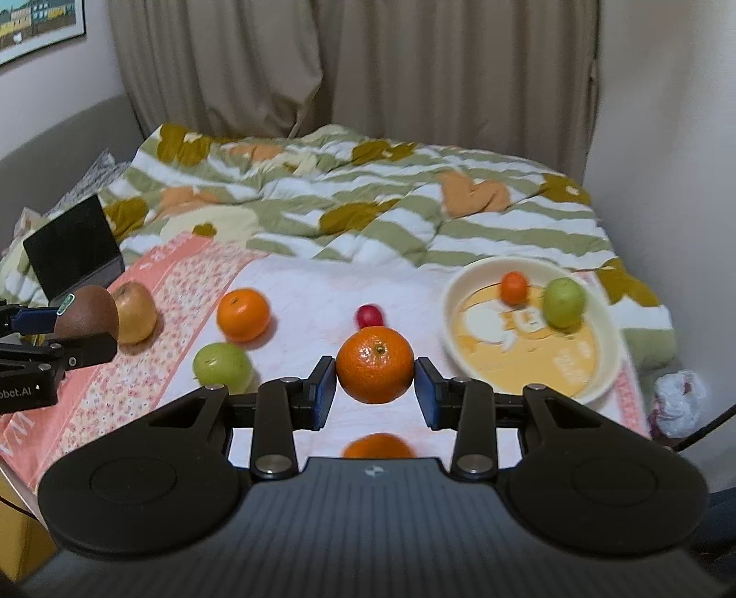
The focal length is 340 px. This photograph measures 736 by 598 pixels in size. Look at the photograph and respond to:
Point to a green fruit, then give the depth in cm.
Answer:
(564, 301), 31.7 cm

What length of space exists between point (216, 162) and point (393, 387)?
3.692ft

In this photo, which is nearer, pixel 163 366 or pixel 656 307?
pixel 163 366

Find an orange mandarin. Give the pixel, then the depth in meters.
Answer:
(375, 370), 0.130 meters

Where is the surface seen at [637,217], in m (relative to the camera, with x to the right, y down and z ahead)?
(0.816, -0.202, 0.814)

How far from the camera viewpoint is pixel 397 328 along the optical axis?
354 mm

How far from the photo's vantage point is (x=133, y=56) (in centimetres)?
109.6

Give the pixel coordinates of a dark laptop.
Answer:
(74, 251)

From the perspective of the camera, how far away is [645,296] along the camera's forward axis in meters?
0.477

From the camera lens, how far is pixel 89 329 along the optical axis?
15.2 centimetres

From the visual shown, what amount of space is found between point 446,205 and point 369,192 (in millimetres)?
224

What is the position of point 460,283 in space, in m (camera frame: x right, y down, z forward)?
(0.094, 0.001, 0.362)

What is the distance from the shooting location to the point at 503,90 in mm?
1170

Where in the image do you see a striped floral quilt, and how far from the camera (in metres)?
(368, 193), 0.947 metres

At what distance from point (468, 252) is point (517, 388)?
20.34 inches

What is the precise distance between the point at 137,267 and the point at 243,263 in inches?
7.03

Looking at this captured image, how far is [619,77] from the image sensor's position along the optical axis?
0.787 meters

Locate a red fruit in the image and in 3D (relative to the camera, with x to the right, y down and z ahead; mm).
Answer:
(369, 316), at (-3, 33, 340)

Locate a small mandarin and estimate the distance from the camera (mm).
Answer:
(514, 288), 352 mm

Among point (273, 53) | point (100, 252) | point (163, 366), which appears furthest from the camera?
point (273, 53)

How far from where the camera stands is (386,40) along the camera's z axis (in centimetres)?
112.7

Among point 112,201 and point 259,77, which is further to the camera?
point 259,77

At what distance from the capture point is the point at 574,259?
721 mm
